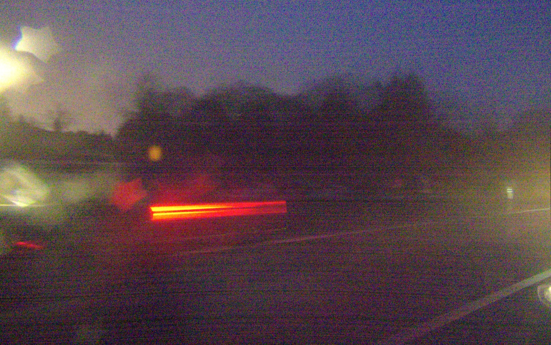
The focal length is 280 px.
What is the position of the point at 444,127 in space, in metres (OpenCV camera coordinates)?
(20.41, -5.58, 34.61)

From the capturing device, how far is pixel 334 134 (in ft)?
81.4

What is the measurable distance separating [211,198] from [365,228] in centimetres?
578

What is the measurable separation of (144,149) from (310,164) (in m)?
18.2

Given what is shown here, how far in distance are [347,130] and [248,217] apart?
75.7ft

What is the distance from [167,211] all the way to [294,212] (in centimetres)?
168

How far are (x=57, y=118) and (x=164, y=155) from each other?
53.4 m

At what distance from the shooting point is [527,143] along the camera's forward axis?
3916 centimetres

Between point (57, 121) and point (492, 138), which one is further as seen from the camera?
point (57, 121)

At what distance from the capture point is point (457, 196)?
21.0m

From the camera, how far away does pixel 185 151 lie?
2559 centimetres

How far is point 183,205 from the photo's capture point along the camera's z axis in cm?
333

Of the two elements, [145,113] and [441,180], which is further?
[145,113]

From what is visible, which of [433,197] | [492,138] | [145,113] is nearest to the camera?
[433,197]

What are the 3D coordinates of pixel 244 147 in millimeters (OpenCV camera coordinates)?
(-2774, -2250, 24048)

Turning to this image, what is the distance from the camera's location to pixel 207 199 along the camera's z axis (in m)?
3.53

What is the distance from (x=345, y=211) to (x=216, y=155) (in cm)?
1136

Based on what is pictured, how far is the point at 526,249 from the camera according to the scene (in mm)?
6062

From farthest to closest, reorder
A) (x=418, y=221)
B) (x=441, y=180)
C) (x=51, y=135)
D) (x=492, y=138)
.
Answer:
(x=51, y=135) → (x=492, y=138) → (x=441, y=180) → (x=418, y=221)

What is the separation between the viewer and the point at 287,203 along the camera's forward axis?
3932 mm

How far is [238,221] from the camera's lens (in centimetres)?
366

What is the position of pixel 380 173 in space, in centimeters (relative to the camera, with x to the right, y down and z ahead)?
(855, -6, 2358)

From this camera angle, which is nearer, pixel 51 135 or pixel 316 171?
pixel 316 171
